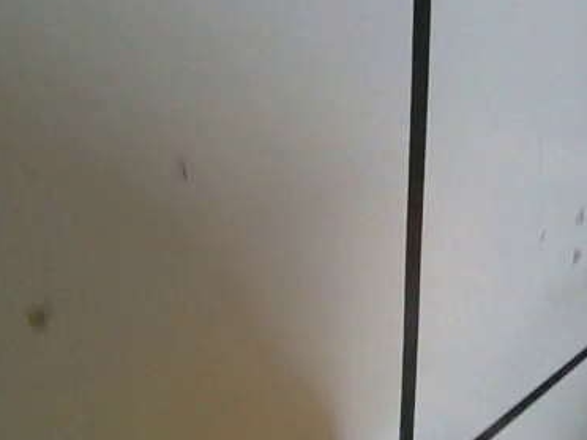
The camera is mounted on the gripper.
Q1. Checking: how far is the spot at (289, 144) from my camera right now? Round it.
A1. It's 7 cm away.

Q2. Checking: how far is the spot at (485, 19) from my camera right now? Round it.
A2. It's 10 cm away.

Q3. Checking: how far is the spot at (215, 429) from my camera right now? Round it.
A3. It's 7 cm away.

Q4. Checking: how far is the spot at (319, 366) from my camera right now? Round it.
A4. It's 9 cm away.

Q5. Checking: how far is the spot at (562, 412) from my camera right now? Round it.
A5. It's 16 cm away.

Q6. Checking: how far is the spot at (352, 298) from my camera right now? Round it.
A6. It's 9 cm away.

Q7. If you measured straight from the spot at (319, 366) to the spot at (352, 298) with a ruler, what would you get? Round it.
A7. Looks like 1 cm.

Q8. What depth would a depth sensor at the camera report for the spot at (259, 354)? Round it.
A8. 8 cm, roughly.

